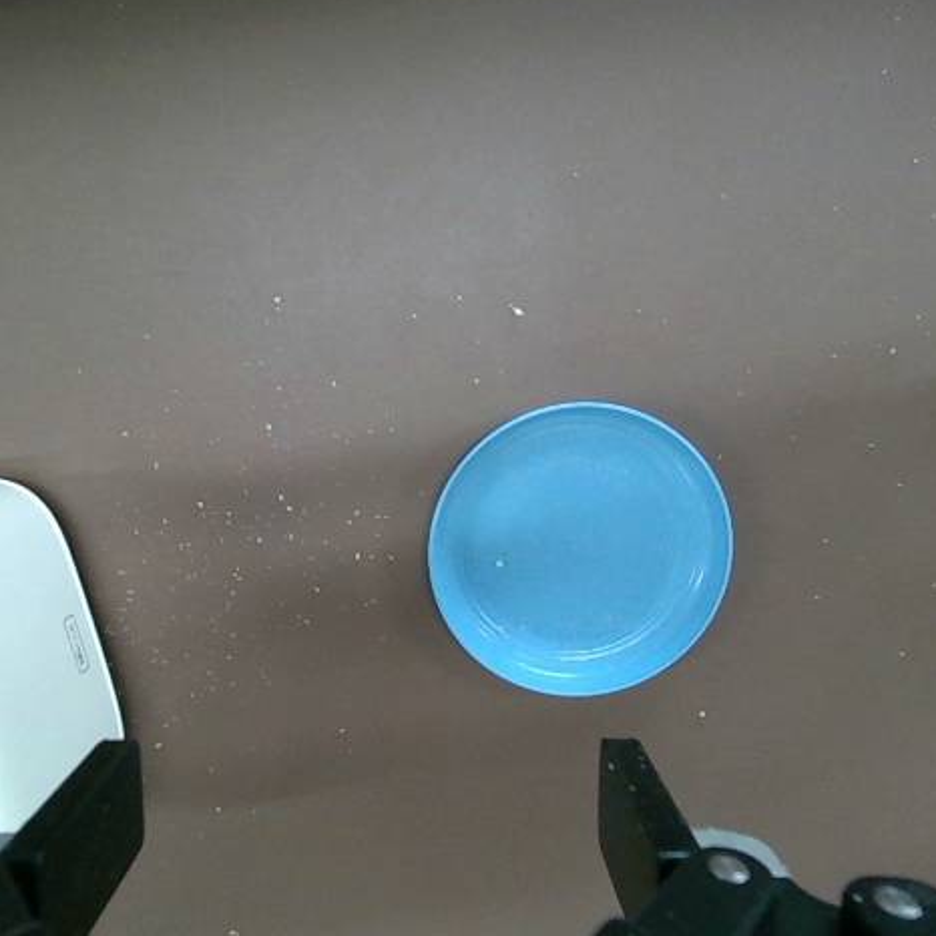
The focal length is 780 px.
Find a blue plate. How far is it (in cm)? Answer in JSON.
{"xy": [583, 525], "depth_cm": 52.0}
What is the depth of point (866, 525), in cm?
53.0
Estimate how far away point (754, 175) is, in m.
0.49
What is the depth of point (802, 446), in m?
0.52
